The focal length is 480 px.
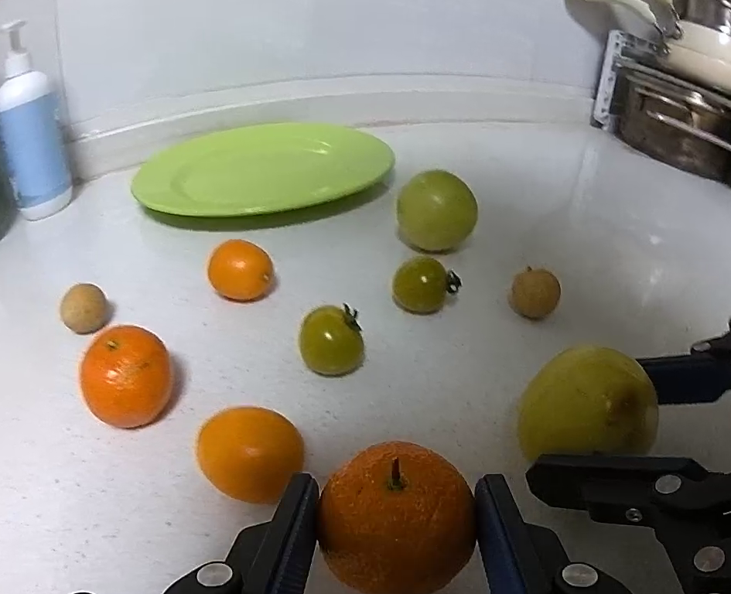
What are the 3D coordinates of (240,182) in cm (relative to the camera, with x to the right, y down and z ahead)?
(-10.4, -9.7, 38.0)

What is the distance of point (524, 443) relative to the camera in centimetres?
14.2

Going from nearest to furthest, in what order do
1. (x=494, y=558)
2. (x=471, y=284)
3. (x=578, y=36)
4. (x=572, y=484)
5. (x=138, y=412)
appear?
(x=494, y=558)
(x=572, y=484)
(x=138, y=412)
(x=471, y=284)
(x=578, y=36)

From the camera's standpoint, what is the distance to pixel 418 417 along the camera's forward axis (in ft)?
0.610

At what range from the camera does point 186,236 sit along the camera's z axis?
31.3cm

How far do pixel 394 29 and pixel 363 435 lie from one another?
489 mm

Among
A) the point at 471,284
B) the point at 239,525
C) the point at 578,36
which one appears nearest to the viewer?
the point at 239,525

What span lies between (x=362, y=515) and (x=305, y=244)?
0.222 m

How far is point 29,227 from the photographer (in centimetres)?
35.1

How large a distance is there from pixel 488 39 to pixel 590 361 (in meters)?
0.555

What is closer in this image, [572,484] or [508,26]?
[572,484]

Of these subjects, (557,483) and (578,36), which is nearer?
(557,483)

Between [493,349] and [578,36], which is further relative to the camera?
[578,36]

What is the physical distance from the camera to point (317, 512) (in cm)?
10.6

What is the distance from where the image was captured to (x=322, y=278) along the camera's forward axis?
10.58 inches

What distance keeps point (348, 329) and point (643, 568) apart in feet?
0.486

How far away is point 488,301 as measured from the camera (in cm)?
25.4

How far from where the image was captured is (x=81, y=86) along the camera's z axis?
38.9cm

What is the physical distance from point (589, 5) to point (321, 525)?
2.479 feet

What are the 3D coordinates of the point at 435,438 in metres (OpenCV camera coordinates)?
(0.027, 0.054, 0.177)

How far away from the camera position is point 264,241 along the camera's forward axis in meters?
0.304

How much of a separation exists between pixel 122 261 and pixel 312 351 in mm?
177

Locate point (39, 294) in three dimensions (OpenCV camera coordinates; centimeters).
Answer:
(-21.4, -1.0, 26.0)
